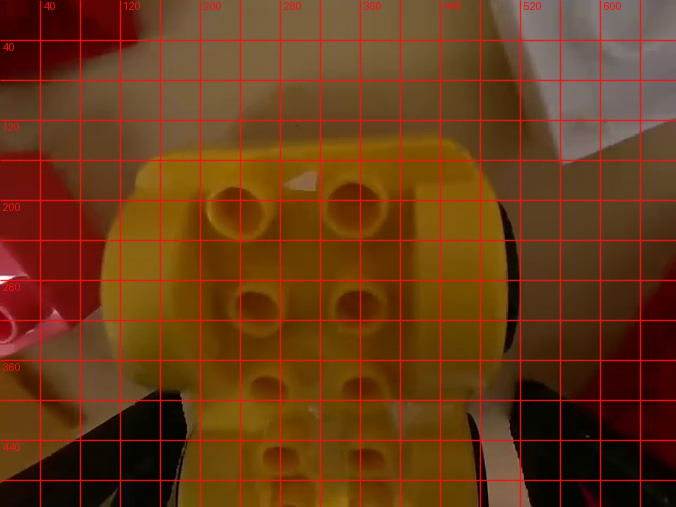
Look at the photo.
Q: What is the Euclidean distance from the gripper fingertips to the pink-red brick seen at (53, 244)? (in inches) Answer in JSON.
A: {"result_in": 2.7}
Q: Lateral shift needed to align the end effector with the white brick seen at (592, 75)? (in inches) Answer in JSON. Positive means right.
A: {"right_in": 1.4}
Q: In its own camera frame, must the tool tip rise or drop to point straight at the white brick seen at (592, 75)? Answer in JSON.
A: {"result": "up"}
